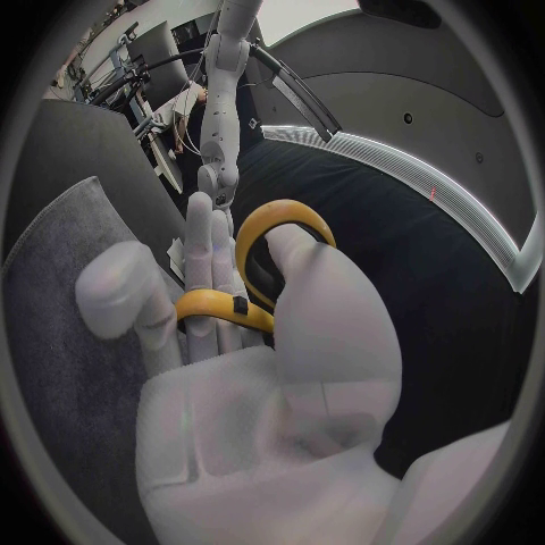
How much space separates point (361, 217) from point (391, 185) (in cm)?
51.5

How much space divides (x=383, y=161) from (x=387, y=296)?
113.5 centimetres

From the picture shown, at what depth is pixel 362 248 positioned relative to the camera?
0.933 m

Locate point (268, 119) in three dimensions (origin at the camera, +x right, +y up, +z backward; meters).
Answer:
(-0.006, 2.009, -2.051)

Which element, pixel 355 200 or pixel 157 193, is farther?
pixel 355 200

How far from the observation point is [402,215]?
35.38 inches

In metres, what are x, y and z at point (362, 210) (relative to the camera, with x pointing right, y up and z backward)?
(0.764, 0.399, -1.071)

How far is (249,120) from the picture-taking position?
2125 millimetres

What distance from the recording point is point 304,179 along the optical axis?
4.907 feet

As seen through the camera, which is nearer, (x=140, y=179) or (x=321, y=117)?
(x=140, y=179)

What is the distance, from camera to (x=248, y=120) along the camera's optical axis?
211.5 cm

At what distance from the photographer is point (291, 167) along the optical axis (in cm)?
169.3

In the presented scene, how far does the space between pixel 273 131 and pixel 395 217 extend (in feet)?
7.131

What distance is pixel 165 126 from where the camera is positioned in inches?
42.10

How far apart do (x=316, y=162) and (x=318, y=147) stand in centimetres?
31.3

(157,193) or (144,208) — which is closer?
(144,208)

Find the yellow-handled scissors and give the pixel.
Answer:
(250, 236)

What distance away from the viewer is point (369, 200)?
3.578 feet
